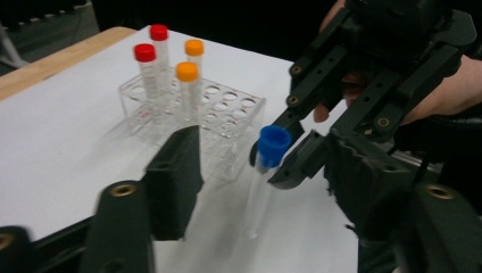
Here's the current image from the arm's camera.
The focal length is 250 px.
Operator: Comparing closeness to the camera, which of these claims is accurate: the blue-capped test tube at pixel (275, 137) is nearer or the orange cap at pixel (187, 68) is nearer?
Robot: The blue-capped test tube is nearer.
Operator: If a caption for this image read 'the orange cap at pixel (187, 68) is on the right, the blue-capped test tube is on the left', would the caption contain an error?
Robot: Yes.
Operator: Is the x-value of the orange cap at pixel (187, 68) larger than that of the blue-capped test tube in the image?
Robot: No.
Operator: Would a stick that only spans the distance from the camera to the blue-capped test tube be long enough to touch the orange cap at pixel (187, 68) from the camera?
Robot: No.
